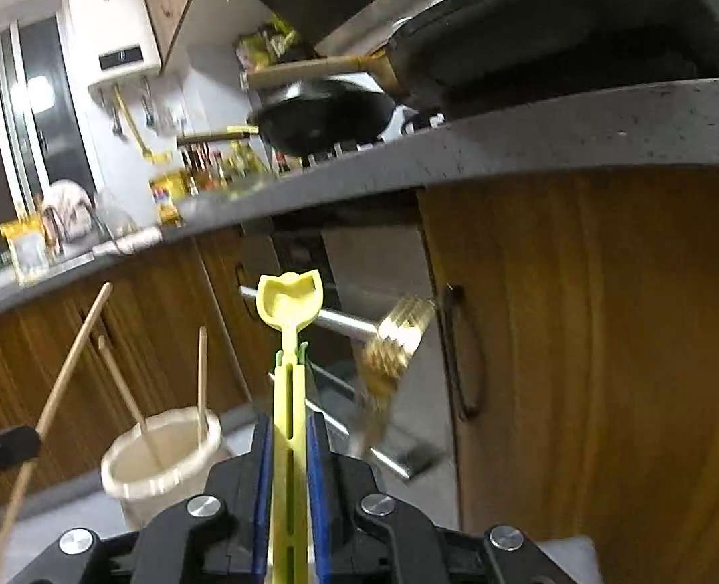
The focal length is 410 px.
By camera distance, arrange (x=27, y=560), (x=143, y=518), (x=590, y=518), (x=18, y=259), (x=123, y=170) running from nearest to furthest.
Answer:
1. (x=143, y=518)
2. (x=590, y=518)
3. (x=27, y=560)
4. (x=18, y=259)
5. (x=123, y=170)

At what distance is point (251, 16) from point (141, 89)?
0.647m

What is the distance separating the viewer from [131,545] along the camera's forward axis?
61 millimetres

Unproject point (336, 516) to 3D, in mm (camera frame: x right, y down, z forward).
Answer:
(-3, 45, 75)

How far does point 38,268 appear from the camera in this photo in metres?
1.324

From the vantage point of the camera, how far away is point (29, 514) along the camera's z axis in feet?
3.160

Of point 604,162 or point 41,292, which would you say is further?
point 41,292

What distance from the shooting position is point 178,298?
125.4cm

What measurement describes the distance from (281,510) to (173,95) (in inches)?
77.87

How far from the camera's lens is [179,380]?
4.189 feet

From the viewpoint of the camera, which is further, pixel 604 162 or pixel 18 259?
pixel 18 259

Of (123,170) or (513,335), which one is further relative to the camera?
(123,170)

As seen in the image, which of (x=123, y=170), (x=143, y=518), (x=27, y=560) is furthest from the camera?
(x=123, y=170)

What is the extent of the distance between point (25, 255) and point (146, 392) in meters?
0.844

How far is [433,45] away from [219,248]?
1155mm

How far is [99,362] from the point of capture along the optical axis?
3.639 ft

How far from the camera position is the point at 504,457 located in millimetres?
391

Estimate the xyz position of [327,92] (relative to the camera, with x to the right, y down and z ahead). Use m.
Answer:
(-0.056, -0.448, 0.847)

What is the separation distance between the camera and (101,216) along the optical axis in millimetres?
1448

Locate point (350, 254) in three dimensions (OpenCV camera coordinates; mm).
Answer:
(-10, -47, 521)

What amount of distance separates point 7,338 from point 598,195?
1.437 metres

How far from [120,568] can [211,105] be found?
1787mm

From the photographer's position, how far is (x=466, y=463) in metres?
0.452
